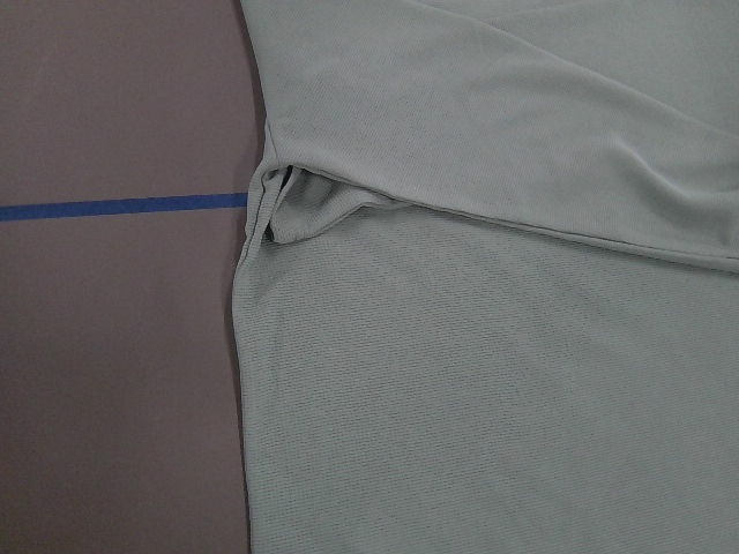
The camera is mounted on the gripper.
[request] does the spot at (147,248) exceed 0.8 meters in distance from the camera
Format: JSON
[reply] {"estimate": false}
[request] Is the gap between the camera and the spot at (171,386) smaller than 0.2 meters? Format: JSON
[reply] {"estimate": false}
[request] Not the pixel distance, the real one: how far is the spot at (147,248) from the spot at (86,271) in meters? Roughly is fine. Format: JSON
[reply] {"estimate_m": 0.04}
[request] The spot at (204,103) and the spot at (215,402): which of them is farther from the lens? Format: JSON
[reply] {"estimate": "spot at (204,103)"}
